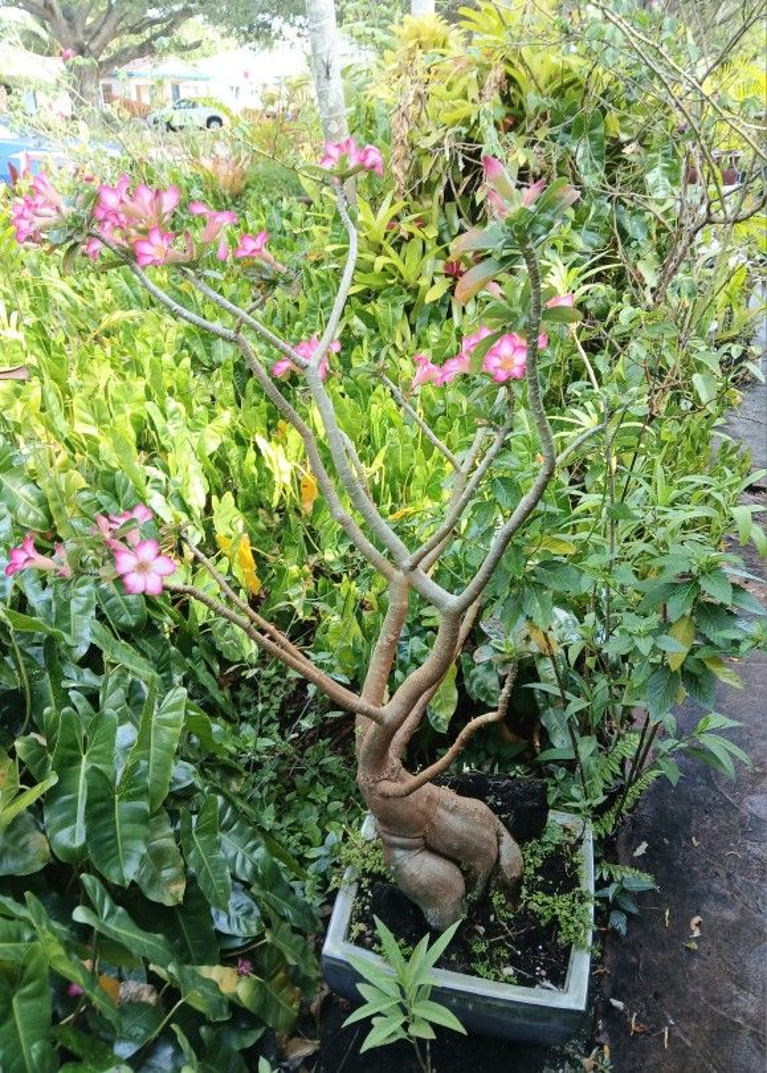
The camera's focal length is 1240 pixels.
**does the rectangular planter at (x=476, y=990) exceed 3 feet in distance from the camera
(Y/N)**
Y.

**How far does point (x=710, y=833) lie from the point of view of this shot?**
Roughly 6.3 feet.

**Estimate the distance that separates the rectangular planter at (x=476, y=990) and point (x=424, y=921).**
Roughly 0.5 feet in a straight line.

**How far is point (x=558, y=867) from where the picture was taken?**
It's 5.5 feet away.

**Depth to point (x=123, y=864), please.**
4.7 feet, roughly.

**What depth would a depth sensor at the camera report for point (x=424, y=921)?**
The camera is 5.3 feet from point (x=424, y=921).

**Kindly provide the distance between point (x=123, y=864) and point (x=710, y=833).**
3.1 feet

